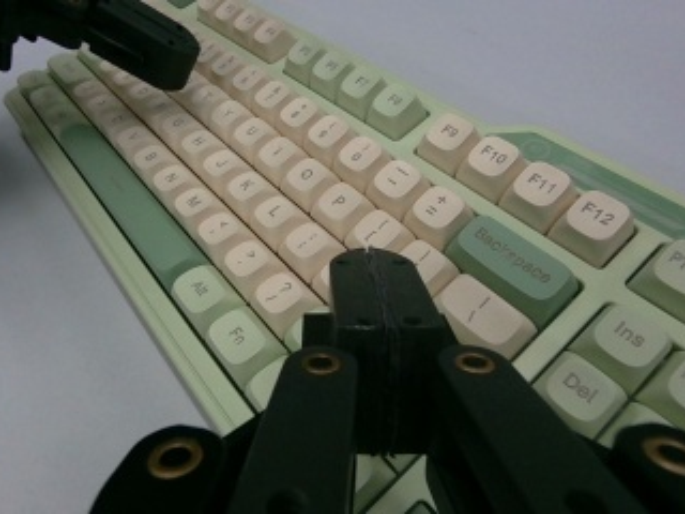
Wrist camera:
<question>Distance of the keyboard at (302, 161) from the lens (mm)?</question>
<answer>~177 millimetres</answer>
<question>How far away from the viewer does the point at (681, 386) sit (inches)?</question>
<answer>~4.4 inches</answer>
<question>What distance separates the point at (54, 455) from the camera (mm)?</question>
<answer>~154 millimetres</answer>
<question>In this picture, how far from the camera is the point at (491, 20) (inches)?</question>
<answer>~10.8 inches</answer>
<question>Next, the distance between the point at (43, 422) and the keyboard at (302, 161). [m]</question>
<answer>~0.134 metres</answer>
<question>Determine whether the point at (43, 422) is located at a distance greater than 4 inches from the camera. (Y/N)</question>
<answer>Y</answer>
